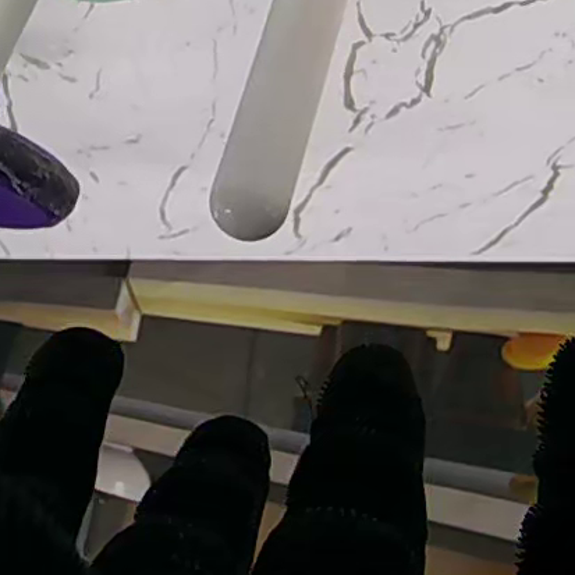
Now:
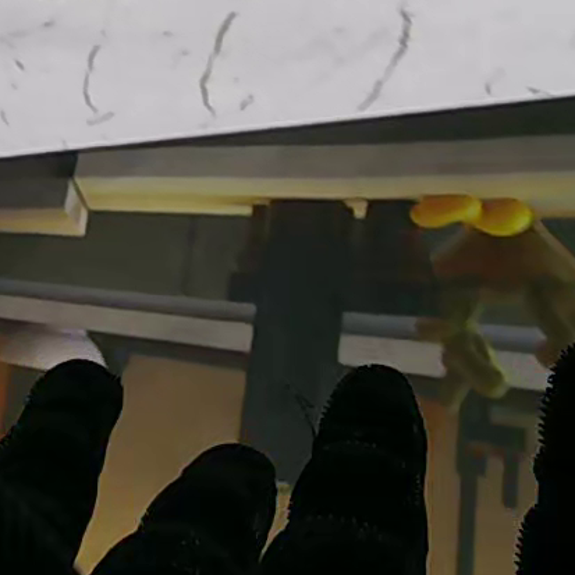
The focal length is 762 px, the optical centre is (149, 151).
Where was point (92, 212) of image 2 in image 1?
[145, 317]
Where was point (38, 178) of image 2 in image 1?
[89, 277]
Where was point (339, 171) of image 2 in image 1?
[422, 298]
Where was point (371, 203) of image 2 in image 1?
[456, 335]
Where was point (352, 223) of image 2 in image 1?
[435, 355]
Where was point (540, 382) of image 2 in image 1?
out of view
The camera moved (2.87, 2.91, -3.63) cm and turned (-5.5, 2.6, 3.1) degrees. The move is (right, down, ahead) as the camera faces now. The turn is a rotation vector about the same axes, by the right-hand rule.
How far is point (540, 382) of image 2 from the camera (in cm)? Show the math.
Same point in image 1: out of view, so can't triangulate
Depth by eye ≈ 54.9 cm
